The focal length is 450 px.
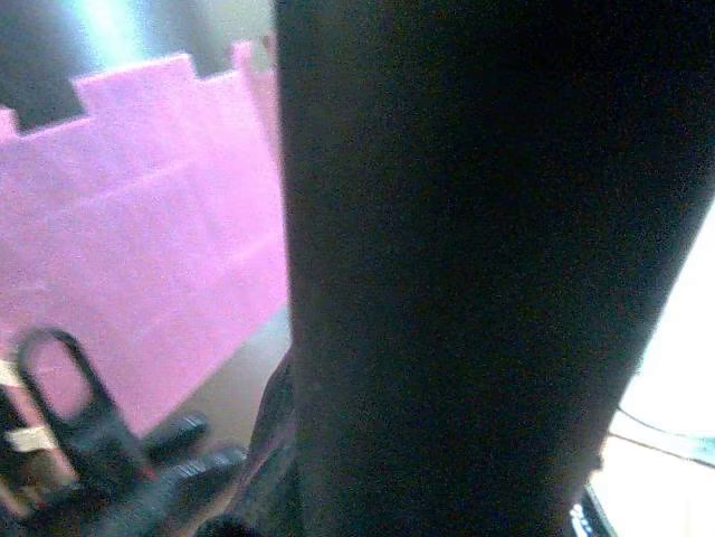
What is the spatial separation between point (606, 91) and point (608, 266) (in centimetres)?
2.2

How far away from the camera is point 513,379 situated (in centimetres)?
6.7

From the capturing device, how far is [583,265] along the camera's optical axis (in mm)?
59

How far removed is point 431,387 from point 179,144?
597 millimetres

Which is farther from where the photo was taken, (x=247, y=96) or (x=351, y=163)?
(x=247, y=96)

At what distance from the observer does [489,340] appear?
65 mm

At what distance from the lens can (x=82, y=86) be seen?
1.582 ft

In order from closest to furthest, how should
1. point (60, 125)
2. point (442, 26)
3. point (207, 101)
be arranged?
point (442, 26) → point (60, 125) → point (207, 101)

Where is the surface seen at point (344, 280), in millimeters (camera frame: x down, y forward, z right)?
(3, 66, -2)

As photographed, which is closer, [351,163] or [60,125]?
[351,163]

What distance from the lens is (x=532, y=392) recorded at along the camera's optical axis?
0.068m

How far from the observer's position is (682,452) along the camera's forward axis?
903mm

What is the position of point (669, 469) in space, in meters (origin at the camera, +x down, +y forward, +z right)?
(0.404, 0.880, 0.604)

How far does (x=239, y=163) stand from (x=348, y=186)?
0.652m

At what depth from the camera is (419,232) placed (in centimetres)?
6.0

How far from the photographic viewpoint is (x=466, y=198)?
2.30 inches

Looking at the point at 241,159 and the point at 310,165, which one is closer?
the point at 310,165

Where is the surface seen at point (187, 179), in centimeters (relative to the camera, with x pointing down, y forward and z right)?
(-10.7, 60.4, -22.6)

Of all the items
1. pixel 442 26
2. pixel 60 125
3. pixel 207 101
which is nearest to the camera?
pixel 442 26

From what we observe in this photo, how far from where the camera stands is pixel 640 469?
89.0 cm

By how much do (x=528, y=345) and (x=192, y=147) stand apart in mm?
614

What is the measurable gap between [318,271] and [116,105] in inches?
21.66
